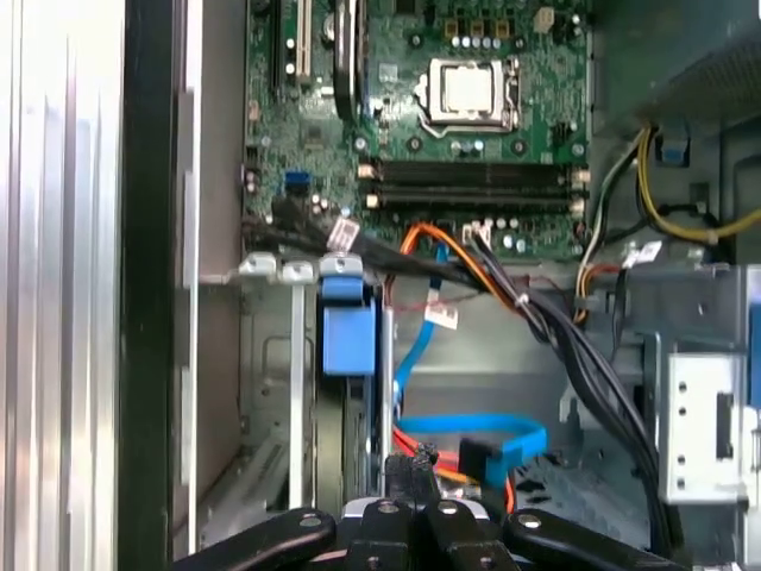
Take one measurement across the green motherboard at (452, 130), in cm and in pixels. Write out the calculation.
Physical span ≈ 24.5 cm
Opposite edges: (245, 130), (586, 130)
Span in pixels = 586 - 245 = 341 px
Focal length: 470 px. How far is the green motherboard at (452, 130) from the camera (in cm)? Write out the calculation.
Depth = focal length × physical span / span in pixels = 470 × 24.5 / 341 = 33.8 cm
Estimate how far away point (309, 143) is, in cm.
33.2
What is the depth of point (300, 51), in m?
0.32
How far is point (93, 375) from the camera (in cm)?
34.6
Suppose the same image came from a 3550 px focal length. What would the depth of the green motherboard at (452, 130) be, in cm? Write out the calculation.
Depth = focal length × physical span / span in pixels = 3550 × 24.5 / 341 = 255.1 cm
